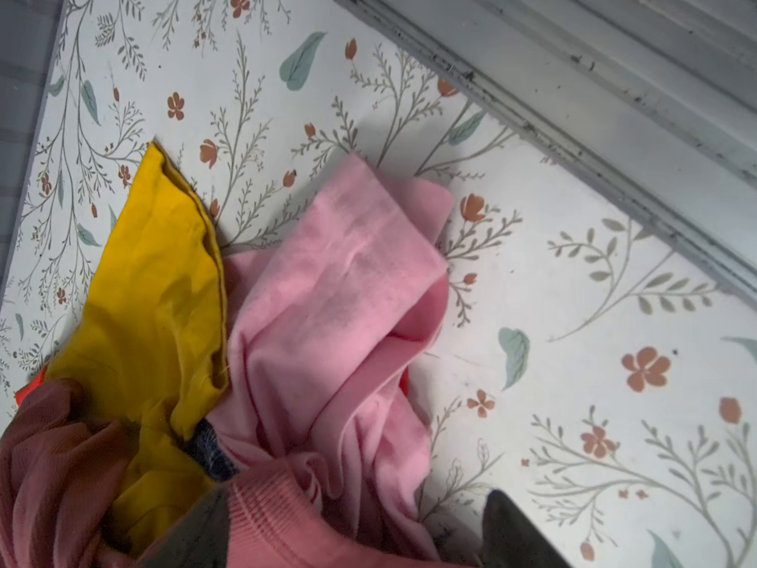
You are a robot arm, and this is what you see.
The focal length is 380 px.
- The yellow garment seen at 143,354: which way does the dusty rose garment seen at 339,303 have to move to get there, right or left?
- Left.
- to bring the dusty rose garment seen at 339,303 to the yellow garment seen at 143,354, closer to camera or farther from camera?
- Farther.
